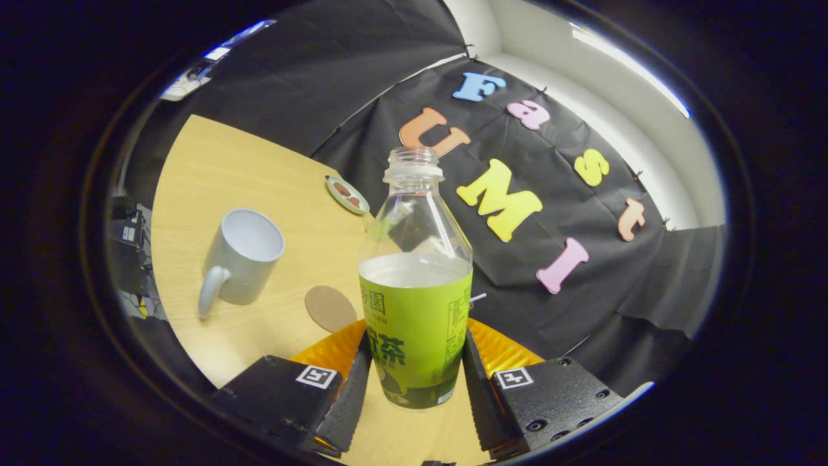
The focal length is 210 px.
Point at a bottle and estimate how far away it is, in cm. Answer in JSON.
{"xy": [415, 254], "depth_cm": 9.5}
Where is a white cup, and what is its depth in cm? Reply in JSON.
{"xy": [242, 227], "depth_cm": 17.6}
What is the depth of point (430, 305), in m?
0.090
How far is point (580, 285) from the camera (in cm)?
68.7
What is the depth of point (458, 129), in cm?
88.4
